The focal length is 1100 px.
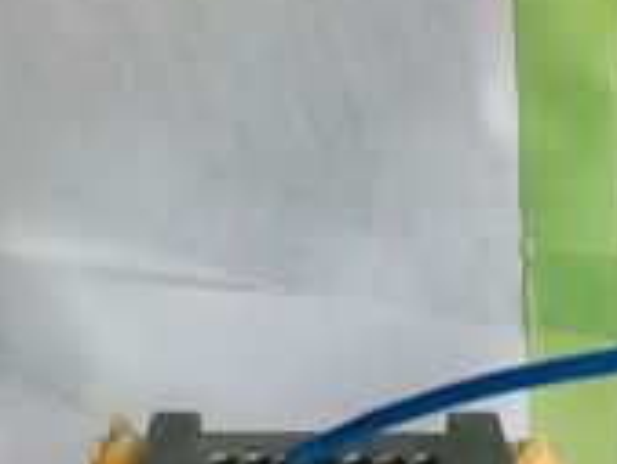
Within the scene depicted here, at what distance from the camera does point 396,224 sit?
0.28 metres

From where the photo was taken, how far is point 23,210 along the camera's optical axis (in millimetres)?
371

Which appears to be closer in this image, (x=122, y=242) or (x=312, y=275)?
(x=312, y=275)

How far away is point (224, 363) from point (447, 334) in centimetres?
8.9

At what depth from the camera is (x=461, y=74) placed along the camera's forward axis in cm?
25.0

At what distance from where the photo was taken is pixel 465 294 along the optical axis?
0.28m

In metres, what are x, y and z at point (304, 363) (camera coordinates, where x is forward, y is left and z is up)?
(0.330, 0.001, -0.040)

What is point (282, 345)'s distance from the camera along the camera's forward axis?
1.086 feet

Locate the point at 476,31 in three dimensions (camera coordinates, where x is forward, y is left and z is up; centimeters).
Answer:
(24.2, -3.6, 4.3)

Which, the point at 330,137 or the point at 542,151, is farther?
the point at 330,137

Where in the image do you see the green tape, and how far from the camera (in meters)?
[600,133], 0.239 meters

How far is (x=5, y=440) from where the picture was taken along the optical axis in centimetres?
46.0

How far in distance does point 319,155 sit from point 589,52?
0.259 ft

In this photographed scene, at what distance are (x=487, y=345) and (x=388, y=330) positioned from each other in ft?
0.10

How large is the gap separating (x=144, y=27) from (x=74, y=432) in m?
0.19

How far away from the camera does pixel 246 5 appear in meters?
0.27

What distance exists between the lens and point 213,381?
360mm
